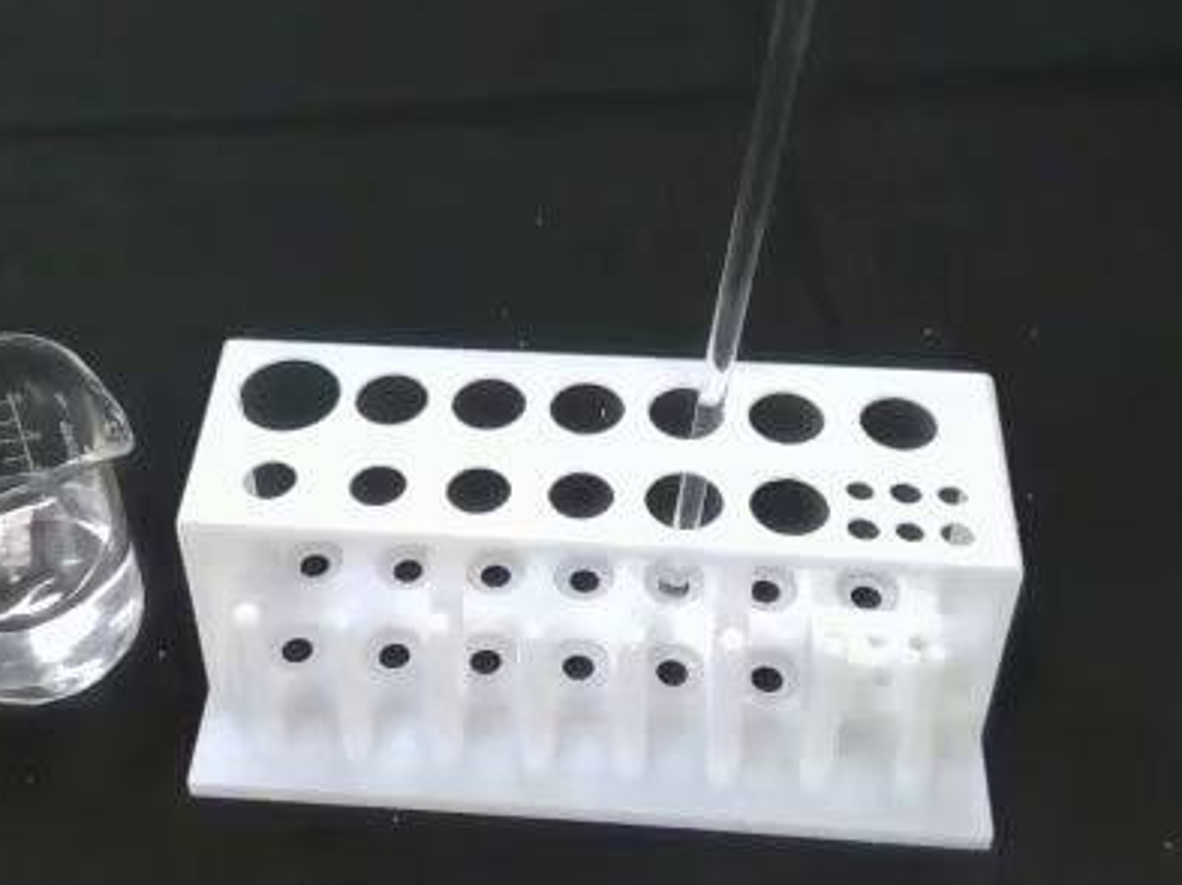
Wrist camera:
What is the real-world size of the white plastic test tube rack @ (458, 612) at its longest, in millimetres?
226 mm.

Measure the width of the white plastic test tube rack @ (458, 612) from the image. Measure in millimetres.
131 mm.

